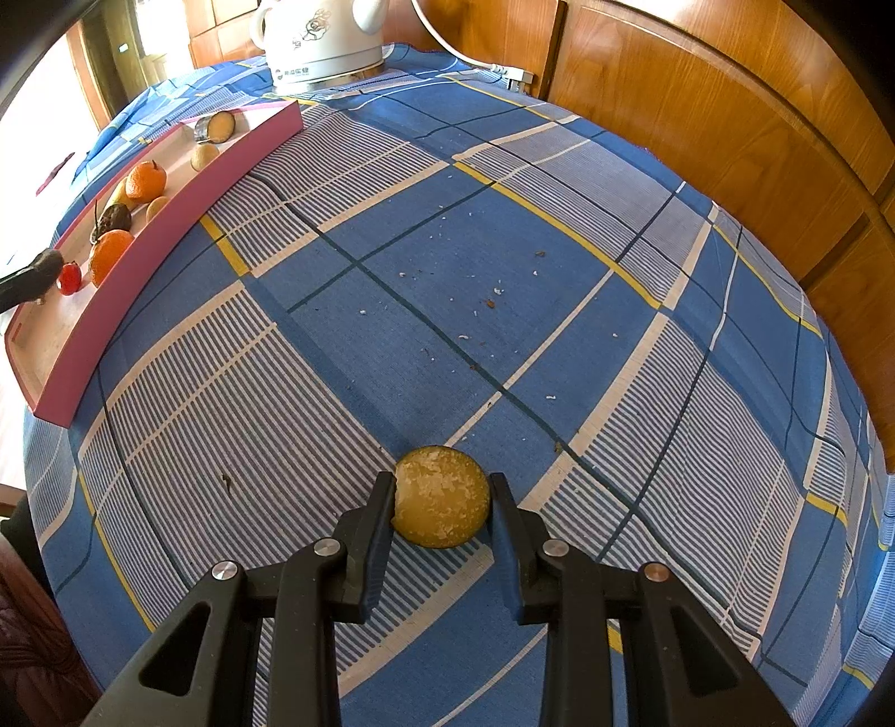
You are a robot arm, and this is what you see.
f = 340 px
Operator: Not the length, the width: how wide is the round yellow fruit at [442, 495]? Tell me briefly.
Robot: About 2.9cm.
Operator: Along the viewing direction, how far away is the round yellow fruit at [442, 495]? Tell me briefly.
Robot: Approximately 9.9cm.
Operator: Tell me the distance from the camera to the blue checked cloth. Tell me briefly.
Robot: The blue checked cloth sits about 16.7cm away.
